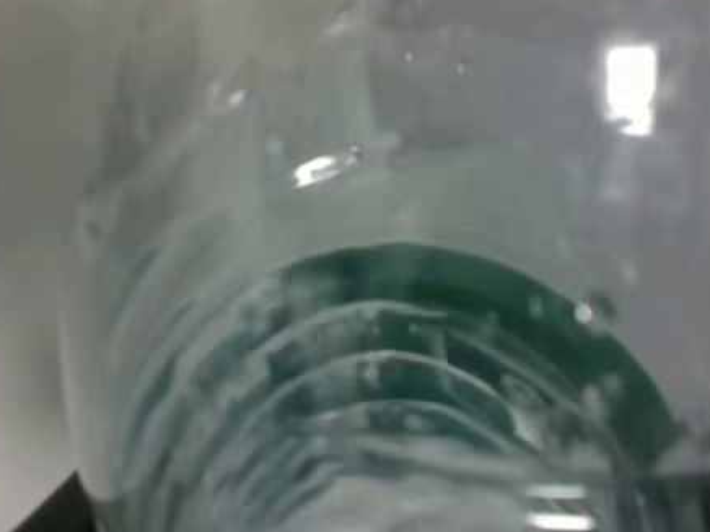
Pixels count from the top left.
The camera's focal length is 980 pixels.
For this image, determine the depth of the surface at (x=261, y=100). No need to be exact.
25 cm
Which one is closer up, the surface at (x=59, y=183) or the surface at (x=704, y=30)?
the surface at (x=59, y=183)
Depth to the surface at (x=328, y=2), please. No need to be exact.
26 cm
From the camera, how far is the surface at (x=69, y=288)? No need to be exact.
23 cm
